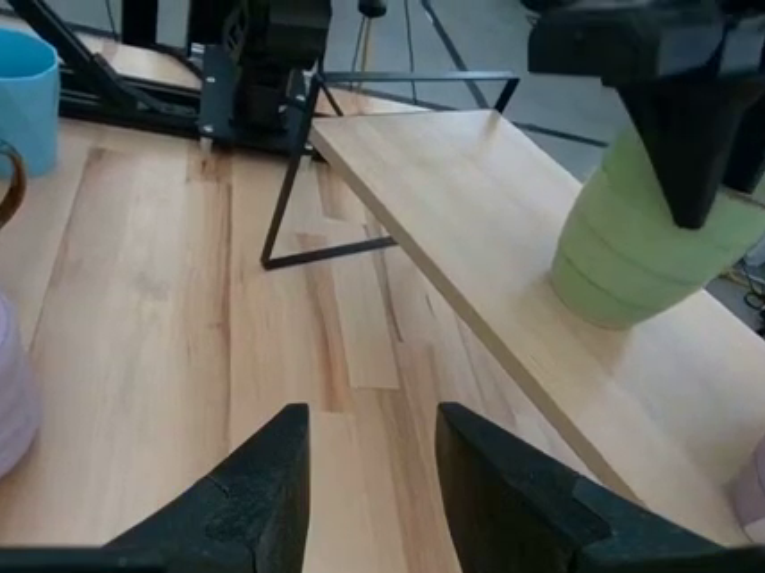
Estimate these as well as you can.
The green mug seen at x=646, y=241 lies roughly 24.1 centimetres from the fingertips.
